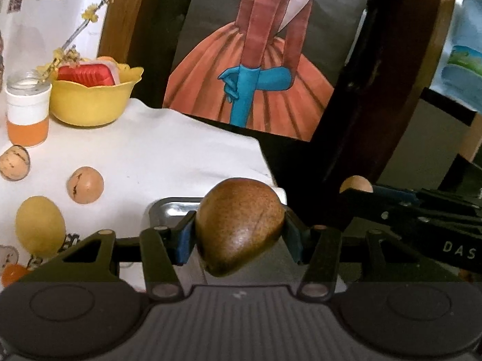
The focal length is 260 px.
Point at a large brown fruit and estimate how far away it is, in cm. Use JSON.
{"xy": [240, 216], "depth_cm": 11.9}
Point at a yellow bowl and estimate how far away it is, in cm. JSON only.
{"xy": [79, 105], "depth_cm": 35.7}
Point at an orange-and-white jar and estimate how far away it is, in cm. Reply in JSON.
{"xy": [27, 94], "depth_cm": 26.1}
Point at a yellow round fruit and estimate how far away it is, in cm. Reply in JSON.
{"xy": [40, 232], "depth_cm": 16.8}
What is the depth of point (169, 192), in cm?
35.1
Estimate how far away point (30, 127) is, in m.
0.29
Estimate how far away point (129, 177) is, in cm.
34.7
